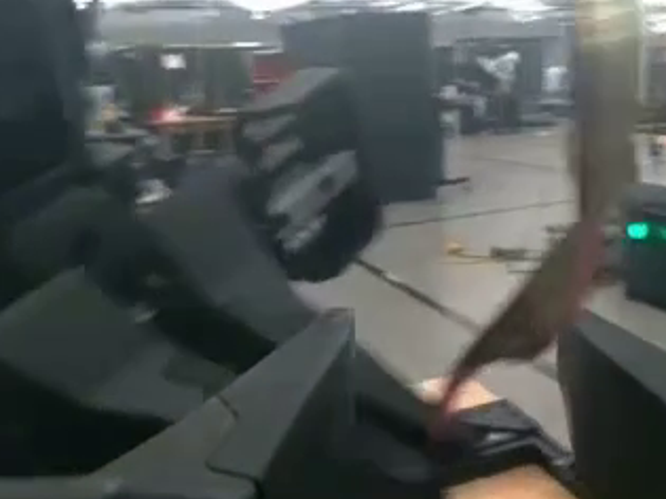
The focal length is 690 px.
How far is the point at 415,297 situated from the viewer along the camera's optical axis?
3621 millimetres

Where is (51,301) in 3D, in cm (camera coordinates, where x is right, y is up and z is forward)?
(-5.6, -1.0, 14.5)

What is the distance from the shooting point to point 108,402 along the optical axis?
0.445 feet

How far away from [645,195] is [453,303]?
111.9cm

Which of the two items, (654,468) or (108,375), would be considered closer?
(654,468)

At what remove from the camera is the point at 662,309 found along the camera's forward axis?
316.3 centimetres

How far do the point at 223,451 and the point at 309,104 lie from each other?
157mm

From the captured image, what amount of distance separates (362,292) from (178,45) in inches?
91.79

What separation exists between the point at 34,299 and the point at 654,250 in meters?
3.460

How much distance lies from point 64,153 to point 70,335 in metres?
0.050

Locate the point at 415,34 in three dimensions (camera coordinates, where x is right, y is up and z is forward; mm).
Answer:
(582, 1500, 4728)

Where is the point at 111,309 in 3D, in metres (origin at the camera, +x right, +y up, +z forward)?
(-0.044, -0.012, 0.145)

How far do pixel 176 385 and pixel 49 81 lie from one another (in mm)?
77

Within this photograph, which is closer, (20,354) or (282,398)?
(282,398)

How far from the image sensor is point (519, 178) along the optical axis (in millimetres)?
4959

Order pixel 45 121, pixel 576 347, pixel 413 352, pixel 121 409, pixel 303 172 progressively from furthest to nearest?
pixel 413 352 → pixel 303 172 → pixel 45 121 → pixel 121 409 → pixel 576 347

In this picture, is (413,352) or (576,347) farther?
(413,352)

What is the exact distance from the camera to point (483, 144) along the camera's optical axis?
508.5cm

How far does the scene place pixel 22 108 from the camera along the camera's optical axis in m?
0.159

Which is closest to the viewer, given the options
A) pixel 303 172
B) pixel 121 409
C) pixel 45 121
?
pixel 121 409

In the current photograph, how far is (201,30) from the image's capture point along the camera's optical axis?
496.5cm

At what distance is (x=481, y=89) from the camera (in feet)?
16.153

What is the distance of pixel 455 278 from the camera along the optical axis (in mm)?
3872
